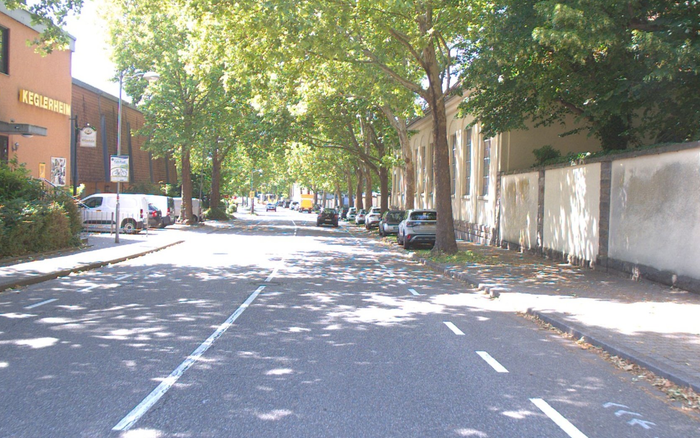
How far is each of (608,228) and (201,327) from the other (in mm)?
11341

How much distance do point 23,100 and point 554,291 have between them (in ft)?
63.2

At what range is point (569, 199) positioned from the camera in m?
19.4

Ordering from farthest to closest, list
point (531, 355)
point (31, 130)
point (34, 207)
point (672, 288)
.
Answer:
point (31, 130) → point (34, 207) → point (672, 288) → point (531, 355)

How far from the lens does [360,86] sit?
2715 cm

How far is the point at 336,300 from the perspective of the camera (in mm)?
11305

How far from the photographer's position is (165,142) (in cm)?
4440

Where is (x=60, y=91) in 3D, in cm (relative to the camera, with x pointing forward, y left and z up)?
(2686, 1155, 484)

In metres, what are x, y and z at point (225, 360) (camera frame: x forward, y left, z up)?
(6.74, 1.24, -1.34)

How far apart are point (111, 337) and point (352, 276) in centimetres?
818

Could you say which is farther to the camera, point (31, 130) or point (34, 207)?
point (31, 130)

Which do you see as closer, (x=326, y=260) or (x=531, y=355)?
(x=531, y=355)

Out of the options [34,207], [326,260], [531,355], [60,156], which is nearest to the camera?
[531,355]

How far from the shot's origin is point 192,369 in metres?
6.36

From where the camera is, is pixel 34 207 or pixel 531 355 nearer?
pixel 531 355

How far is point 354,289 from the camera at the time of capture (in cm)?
1283

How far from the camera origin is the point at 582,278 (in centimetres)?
1435

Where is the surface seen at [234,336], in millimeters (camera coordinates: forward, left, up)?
(8082, 1381, -1330)

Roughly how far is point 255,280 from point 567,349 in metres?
7.93

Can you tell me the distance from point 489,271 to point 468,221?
17609 millimetres

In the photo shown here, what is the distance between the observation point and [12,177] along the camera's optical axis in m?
19.9

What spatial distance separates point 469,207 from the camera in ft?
111

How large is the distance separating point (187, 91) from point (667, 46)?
37.7 m
